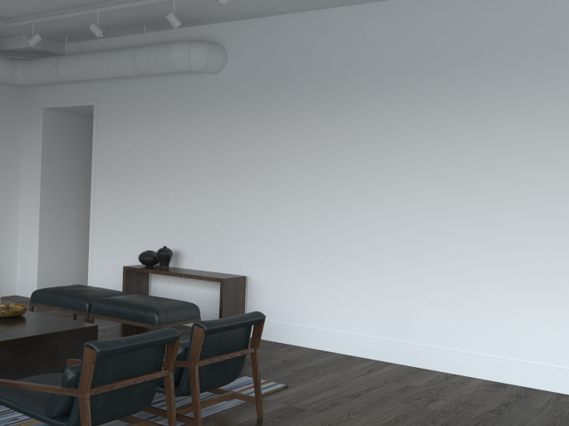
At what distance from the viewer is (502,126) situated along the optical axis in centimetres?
609

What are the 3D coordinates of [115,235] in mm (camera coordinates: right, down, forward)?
(-1977, 262, 8496)

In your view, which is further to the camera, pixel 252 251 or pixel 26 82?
pixel 26 82

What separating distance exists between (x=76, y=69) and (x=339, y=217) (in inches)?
141

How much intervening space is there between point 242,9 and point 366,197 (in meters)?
2.17

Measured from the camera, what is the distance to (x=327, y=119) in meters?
6.96

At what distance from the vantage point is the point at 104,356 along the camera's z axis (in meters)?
3.60

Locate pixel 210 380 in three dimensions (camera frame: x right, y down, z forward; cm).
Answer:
(-46, 103, 453)

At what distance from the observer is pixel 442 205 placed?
6.37m

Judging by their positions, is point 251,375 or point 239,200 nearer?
point 251,375

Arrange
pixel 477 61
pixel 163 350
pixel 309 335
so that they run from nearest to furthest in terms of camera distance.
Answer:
pixel 163 350 < pixel 477 61 < pixel 309 335

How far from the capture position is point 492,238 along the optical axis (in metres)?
6.14

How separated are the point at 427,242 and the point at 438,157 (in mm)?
740

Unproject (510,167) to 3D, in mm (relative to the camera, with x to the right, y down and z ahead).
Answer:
(1816, -370, 6063)

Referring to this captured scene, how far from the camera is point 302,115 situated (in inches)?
280

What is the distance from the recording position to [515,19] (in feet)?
19.8

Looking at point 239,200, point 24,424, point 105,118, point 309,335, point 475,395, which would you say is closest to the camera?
point 24,424

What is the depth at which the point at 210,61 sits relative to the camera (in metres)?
7.46

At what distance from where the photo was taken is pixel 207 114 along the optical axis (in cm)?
775

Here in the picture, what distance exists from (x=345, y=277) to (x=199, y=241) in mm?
1765

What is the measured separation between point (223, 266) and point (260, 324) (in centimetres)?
289

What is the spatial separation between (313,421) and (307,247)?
2501mm

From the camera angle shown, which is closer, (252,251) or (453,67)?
(453,67)
